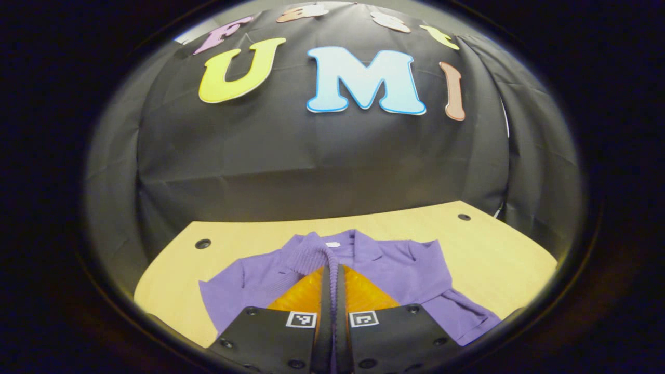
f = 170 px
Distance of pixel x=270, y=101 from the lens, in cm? 41.4 cm
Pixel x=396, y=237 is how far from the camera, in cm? 41.8 cm
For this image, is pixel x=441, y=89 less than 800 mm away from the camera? yes
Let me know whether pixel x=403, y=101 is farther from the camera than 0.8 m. no
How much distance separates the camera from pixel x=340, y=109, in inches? 17.4 in
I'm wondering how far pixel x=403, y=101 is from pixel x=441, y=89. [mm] 221 mm
